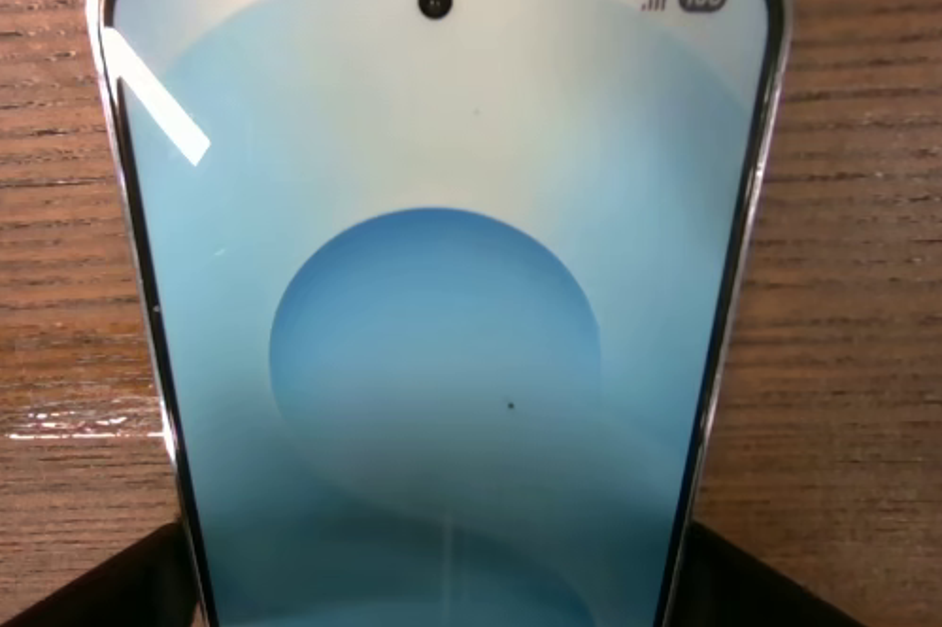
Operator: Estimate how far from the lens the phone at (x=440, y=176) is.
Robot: Depth: 7.0 cm.
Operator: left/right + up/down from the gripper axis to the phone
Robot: Roughly 0.1 cm to the right and 5.8 cm up.
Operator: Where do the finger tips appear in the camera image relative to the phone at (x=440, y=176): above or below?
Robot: In the camera image, the finger tips are below the phone at (x=440, y=176).
